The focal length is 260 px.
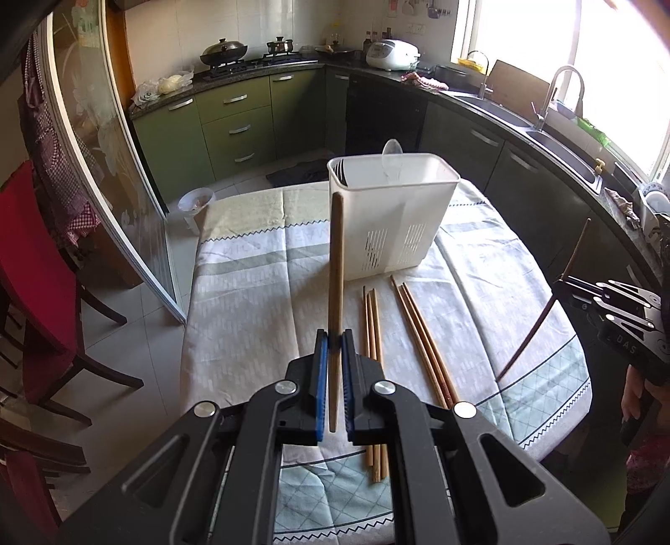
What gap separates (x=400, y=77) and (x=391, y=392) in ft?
4.694

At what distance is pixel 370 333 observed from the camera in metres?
0.307

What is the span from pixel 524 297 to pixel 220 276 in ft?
1.594

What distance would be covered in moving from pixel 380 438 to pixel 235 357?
10.28 inches

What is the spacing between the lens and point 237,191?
1.629m

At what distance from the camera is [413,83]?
891 mm

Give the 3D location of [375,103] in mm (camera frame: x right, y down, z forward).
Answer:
(230, -918, 1149)

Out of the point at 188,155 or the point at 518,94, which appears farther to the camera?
the point at 188,155

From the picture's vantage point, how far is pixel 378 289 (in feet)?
1.141

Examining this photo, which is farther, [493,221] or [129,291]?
[129,291]

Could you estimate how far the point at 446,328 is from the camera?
12.33 inches

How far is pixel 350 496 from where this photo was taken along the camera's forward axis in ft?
0.635

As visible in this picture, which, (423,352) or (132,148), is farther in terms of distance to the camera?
(132,148)

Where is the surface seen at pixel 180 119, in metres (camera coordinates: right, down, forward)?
(-0.883, -0.899, 1.102)

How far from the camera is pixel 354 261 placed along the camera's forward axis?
320mm

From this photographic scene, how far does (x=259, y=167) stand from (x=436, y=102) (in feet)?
4.223

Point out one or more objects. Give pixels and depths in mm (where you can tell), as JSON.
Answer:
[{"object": "clear spoon", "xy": [394, 153]}, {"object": "bench", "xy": [251, 268], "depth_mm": 365}, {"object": "pale patterned cloth", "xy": [260, 302], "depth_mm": 332}, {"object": "dark stick", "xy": [540, 319]}, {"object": "light chopstick", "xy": [336, 260]}]

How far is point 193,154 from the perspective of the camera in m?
1.325
